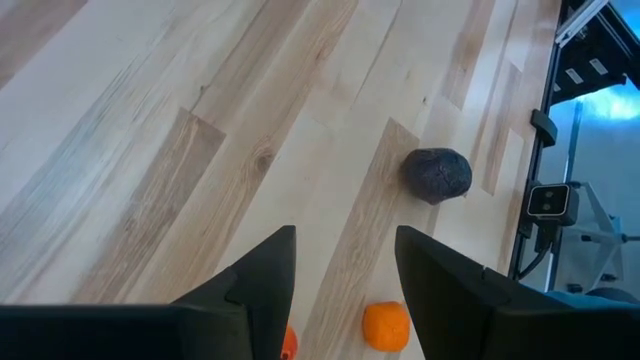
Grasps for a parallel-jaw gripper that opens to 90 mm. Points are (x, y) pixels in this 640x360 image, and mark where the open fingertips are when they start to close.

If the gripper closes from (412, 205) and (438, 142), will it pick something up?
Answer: Yes

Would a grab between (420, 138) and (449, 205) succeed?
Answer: Yes

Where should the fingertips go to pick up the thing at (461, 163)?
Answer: [[421, 138], [439, 212]]

